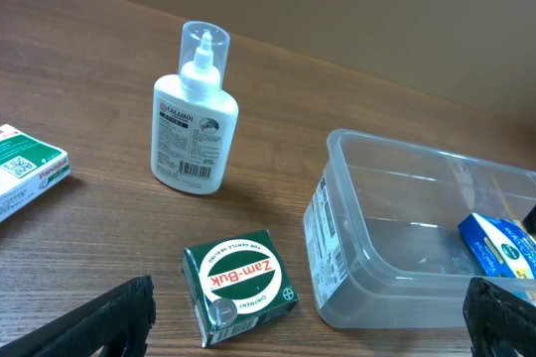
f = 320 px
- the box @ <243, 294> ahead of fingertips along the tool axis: 3.4 in
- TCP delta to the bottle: left by 3.2 in; up by 0.7 in; forward by 6.0 in
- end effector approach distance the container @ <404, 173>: 8.0 in
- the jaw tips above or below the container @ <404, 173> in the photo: below
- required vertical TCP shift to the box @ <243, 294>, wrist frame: down by 3.5 in
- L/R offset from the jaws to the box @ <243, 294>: left by 1.7 in
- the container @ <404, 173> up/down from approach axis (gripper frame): down by 2.2 in
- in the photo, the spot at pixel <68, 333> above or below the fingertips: below
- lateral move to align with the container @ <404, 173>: right by 3.4 in
